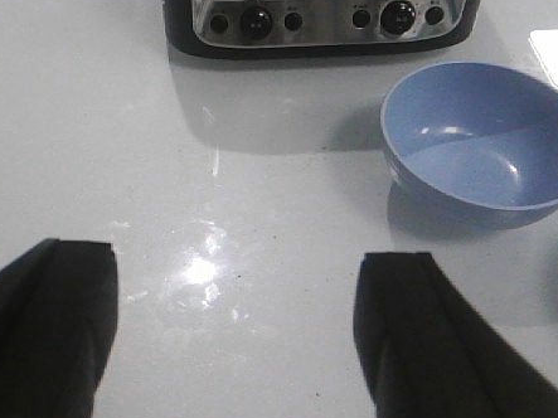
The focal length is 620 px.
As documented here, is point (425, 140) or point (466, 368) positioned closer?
point (466, 368)

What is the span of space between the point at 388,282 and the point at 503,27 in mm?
526

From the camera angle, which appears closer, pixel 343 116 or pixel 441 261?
pixel 441 261

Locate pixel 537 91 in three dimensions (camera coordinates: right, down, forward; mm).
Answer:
(179, -82, 436)

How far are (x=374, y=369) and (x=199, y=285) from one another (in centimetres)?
30.0

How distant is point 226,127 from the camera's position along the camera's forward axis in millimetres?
478

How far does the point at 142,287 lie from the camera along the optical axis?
39.1 centimetres

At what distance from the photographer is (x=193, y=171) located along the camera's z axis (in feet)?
1.48

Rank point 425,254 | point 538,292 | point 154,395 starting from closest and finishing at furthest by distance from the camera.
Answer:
1. point 425,254
2. point 154,395
3. point 538,292

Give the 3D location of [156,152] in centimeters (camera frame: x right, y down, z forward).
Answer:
(-9.2, -4.2, 46.0)

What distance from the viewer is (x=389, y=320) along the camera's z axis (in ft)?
0.31

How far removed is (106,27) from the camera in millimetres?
553

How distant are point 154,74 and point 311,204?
0.19 m

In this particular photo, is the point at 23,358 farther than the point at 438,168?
No

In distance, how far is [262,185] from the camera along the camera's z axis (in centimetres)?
44.4

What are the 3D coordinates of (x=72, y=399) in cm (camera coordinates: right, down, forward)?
(-2.7, 2.5, 8.3)

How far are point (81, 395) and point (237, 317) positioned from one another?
29.6cm

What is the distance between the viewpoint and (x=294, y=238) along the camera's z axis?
418 millimetres

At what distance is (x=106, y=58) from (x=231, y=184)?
0.600 ft

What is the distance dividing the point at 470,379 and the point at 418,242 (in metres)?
0.34

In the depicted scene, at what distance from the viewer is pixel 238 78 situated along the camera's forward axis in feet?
1.69

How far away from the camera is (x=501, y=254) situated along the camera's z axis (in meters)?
0.42

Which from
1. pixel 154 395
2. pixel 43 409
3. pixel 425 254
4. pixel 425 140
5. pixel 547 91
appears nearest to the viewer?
pixel 43 409
